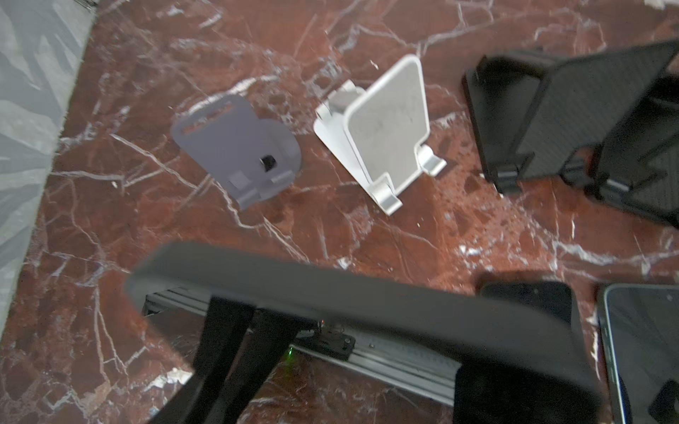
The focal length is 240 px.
Depth reading at the point at (500, 264) in cm? 20.8 centimetres or so.
the depth at the dark phone @ (532, 300) in cm? It's about 19.3 centimetres away.
What's the range from the camera to the point at (352, 384) in cm? Close to 20.5 centimetres.
Which of the grey-purple phone stand @ (239, 147) and the point at (183, 28) is at the front, depth-wise? The grey-purple phone stand @ (239, 147) sits closer.
How far do you reckon the dark phone @ (532, 300) is from the point at (183, 28) in cm? roughly 47.6 centimetres
